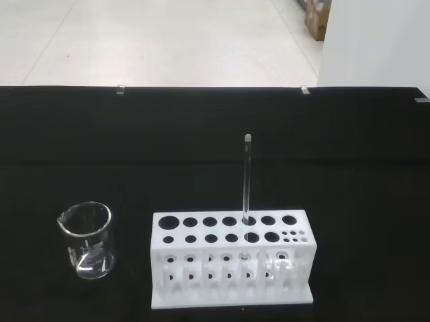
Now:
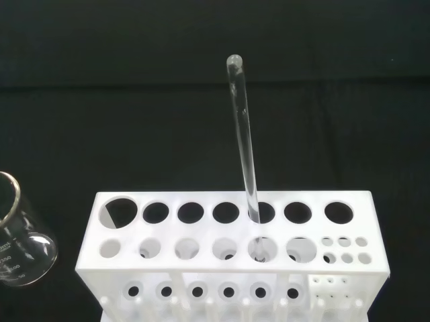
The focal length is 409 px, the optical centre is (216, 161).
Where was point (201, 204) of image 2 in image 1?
[215, 217]
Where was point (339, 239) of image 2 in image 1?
[290, 232]
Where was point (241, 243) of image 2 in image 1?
[240, 235]
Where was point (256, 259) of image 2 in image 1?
[249, 241]
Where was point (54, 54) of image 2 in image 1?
[89, 140]
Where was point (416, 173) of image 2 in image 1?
[331, 211]
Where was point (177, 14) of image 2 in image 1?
[172, 116]
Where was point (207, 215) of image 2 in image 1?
[220, 222]
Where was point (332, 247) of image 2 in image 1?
[287, 235]
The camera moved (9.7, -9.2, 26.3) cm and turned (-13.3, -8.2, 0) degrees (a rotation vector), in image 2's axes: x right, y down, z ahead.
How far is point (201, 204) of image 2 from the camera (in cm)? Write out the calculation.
Same point in image 1: (215, 217)
Lens distortion: small
Without the rotation = (215, 217) rotated by (13.3, 8.2, 0) degrees = (274, 122)
Parallax in y = 122 - 204 = -82 px
Pixels from centre = 122 - 161 = -39 px
Depth = (focal length × move down - pixels from centre × move ahead) / parallax = (409 × (-9.2) - (-39) × 26.3) / (-82) = (-3762.8 - (-1025.7)) / (-82) = -2737.1 / (-82) = 33.4 cm
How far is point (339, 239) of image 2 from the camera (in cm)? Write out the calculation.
Same point in image 1: (290, 232)
Lens distortion: small
Without the rotation = (290, 232) rotated by (13.3, 8.2, 0) degrees = (351, 137)
Parallax in y = 137 - 239 = -102 px
Pixels from centre = 137 - 161 = -24 px
Depth = (focal length × move down - pixels from centre × move ahead) / parallax = (409 × (-9.2) - (-24) × 26.3) / (-102) = (-3762.8 - (-631.2)) / (-102) = -3131.6 / (-102) = 30.7 cm
